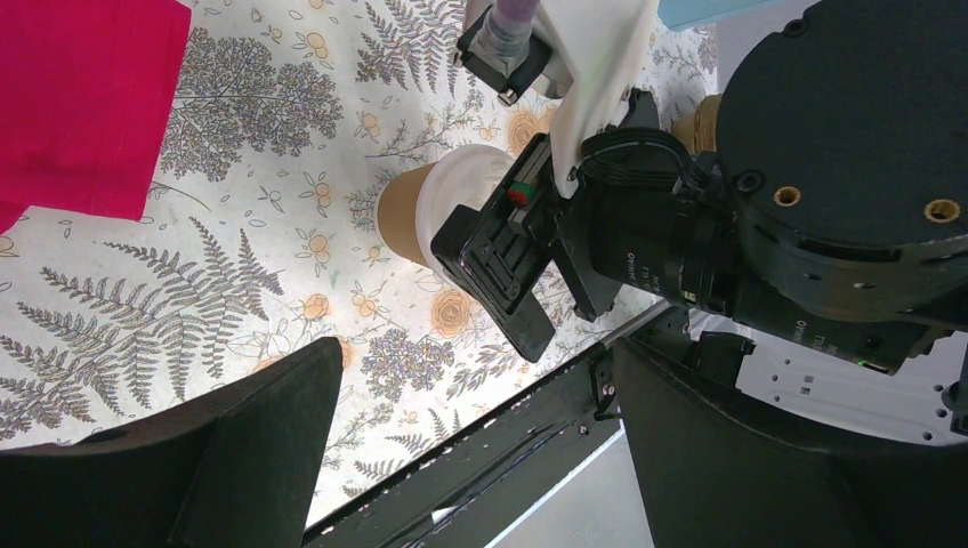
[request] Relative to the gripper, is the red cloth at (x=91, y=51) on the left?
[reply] Yep
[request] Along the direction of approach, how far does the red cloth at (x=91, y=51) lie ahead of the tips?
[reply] 15.8 centimetres
